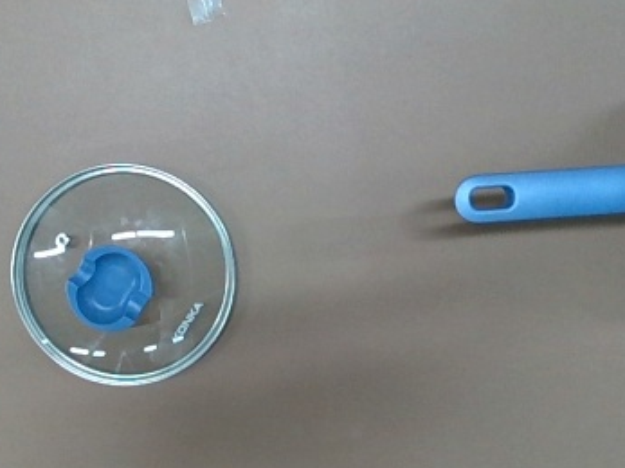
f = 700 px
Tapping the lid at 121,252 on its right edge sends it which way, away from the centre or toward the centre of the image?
away from the centre
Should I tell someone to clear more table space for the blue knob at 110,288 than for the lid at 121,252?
no
